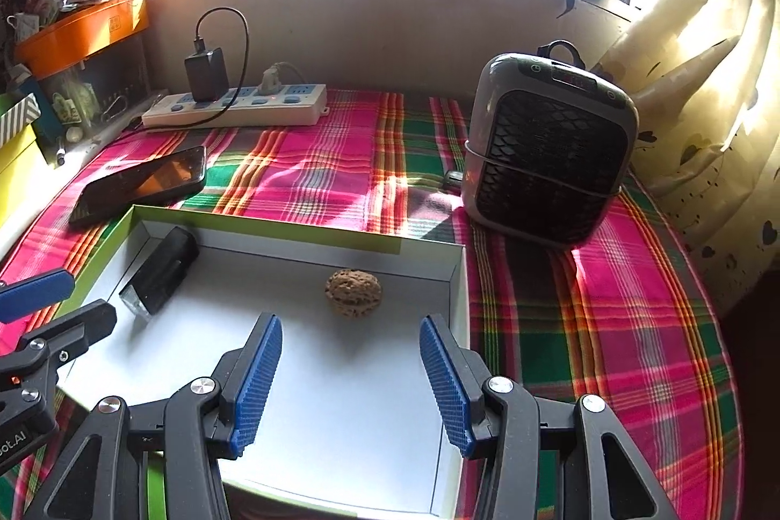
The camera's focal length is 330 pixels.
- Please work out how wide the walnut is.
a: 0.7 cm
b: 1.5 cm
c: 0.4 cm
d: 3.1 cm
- d
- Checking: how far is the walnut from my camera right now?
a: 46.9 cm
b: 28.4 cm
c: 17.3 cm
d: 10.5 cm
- c
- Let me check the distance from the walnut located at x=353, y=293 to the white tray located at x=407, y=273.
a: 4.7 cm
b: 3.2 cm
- a
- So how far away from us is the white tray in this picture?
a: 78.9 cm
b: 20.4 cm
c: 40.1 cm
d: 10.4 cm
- b
